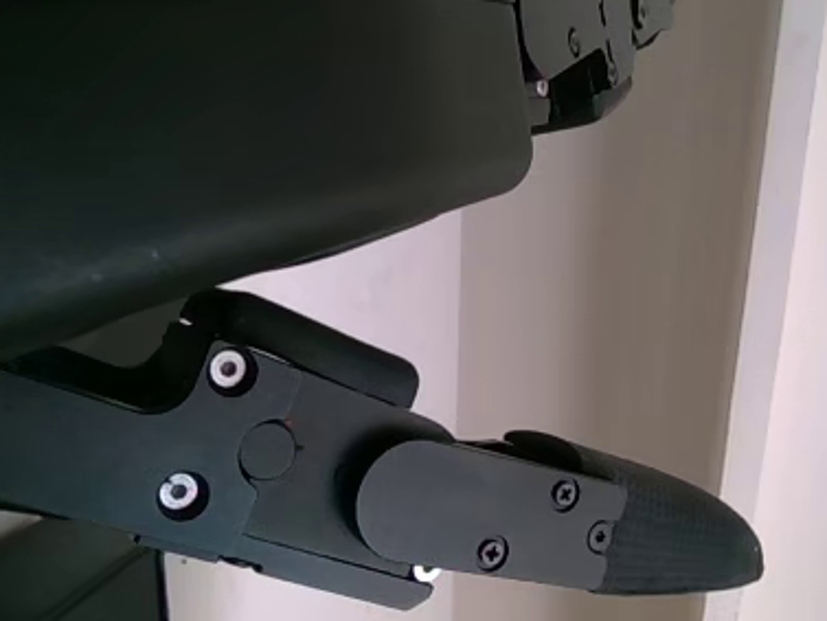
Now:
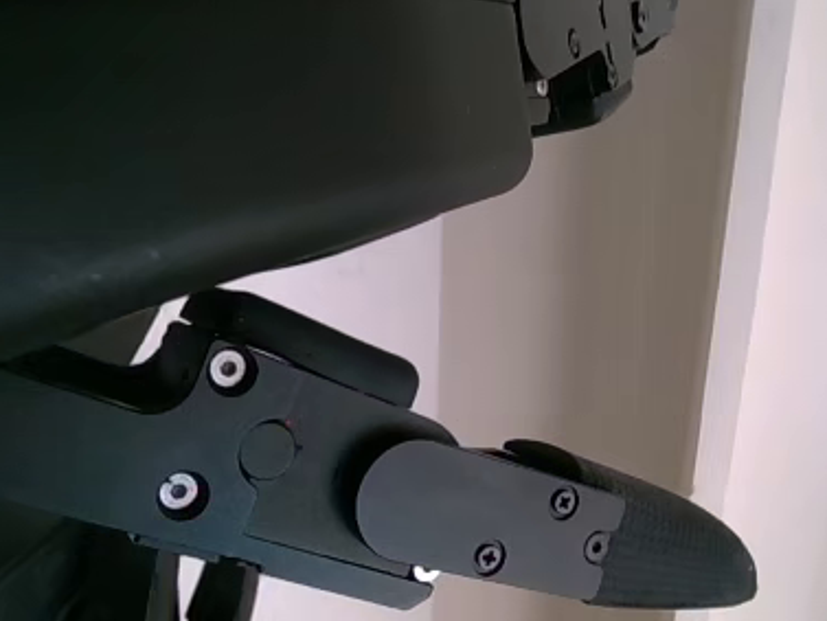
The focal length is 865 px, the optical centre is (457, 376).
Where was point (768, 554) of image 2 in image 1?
[796, 581]
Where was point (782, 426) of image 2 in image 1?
[809, 452]
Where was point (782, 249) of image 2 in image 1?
[809, 269]
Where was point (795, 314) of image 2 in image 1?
[823, 337]
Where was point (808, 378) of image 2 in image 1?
out of view
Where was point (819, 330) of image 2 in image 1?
out of view
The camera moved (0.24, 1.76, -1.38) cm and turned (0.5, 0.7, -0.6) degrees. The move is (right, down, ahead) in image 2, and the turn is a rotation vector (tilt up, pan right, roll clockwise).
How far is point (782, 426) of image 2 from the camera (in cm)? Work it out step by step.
Match in image 1: (809, 452)
Lens distortion: small
With the camera's turn undone = (809, 452) rotated by (-0.5, -0.7, 0.6) degrees = (796, 463)
Parallax in y = 463 − 426 = 37 px
Pixels from centre = 463 − 376 = 87 px
Depth = (focal length × move down − pixels from centre × move ahead) ÷ parallax = (865 × 1.76 − 87 × (-1.38)) ÷ 37 = (1522.4 − (-120.06)) ÷ 37 = 1642.46 ÷ 37 = 44.4 cm
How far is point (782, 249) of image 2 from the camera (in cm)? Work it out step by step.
Match in image 1: (809, 269)
Lens distortion: small
With the camera's turn undone = (809, 269) rotated by (-0.5, -0.7, 0.6) degrees = (797, 281)
Parallax in y = 281 − 249 = 32 px
Pixels from centre = 281 − 376 = -95 px
Depth = (focal length × move down − pixels from centre × move ahead) ÷ parallax = (865 × 1.76 − (-95) × (-1.38)) ÷ 32 = (1522.4 − 131.1) ÷ 32 = 1391.3 ÷ 32 = 43.5 cm
